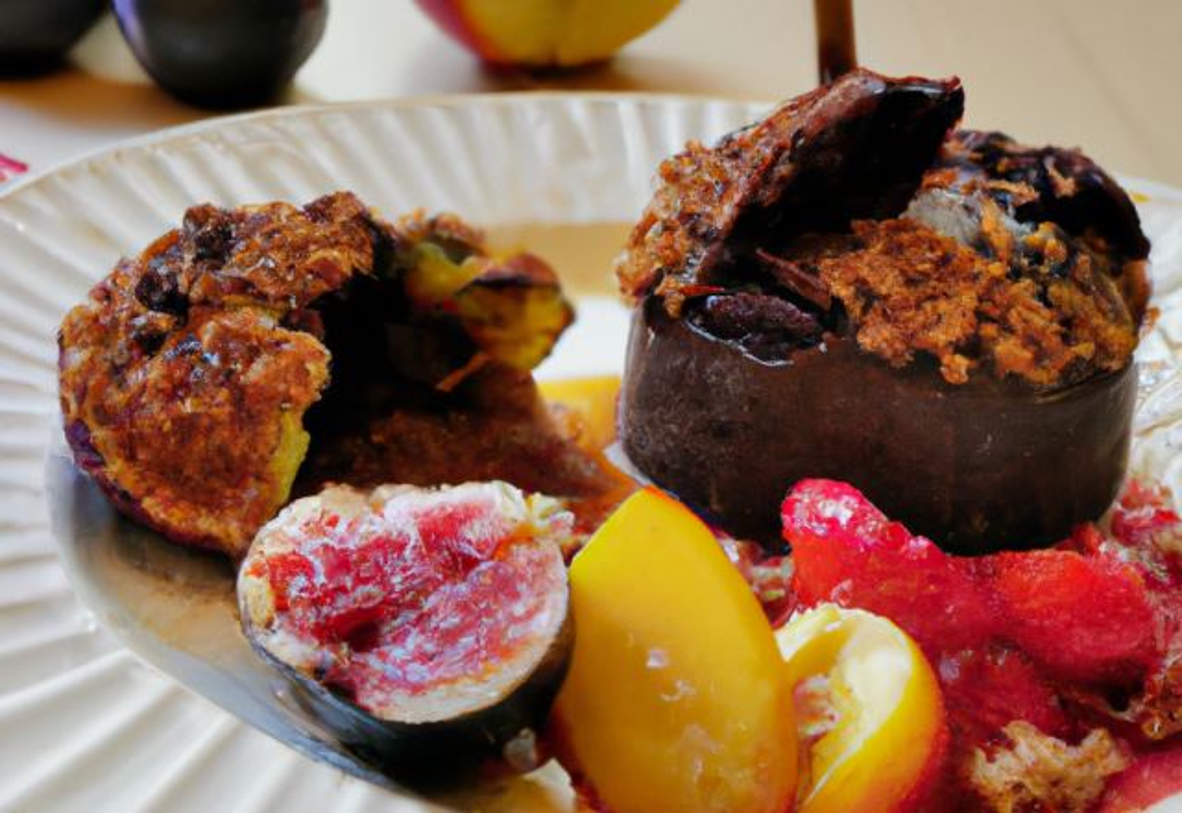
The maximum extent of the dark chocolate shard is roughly 0.046 meters.
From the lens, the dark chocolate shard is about 0.191 meters away.
